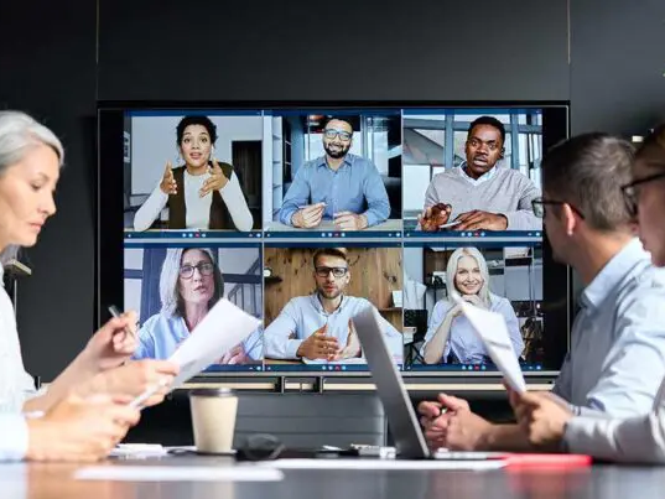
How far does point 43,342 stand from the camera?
235 inches

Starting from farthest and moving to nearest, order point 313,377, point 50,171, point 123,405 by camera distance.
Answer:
point 313,377, point 50,171, point 123,405

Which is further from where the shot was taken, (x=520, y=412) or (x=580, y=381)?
(x=580, y=381)

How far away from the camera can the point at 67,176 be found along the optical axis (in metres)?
5.98

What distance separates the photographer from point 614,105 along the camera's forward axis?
19.9 ft

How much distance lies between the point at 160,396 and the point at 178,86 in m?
3.37

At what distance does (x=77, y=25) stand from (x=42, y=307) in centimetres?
122

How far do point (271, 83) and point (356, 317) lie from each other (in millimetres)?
3289

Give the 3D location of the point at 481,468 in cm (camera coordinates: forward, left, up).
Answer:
(218, -23, -34)

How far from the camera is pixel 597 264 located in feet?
10.8

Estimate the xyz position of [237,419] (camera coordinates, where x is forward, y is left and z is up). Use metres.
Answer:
(3.66, 0.25, -0.44)

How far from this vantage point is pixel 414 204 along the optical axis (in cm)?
594

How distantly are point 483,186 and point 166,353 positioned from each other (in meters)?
1.50

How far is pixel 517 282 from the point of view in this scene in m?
5.92

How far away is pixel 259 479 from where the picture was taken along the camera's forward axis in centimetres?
193

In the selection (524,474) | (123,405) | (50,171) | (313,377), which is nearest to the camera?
(524,474)

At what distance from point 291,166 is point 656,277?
2932 mm

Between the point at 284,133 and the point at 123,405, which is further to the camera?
the point at 284,133

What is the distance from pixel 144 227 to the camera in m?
5.93

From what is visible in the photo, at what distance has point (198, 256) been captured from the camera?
19.4ft

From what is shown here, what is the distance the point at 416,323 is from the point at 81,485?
13.7 feet

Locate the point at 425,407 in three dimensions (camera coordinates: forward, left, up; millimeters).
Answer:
(3064, -200, -341)

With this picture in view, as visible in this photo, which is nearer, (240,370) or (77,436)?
(77,436)
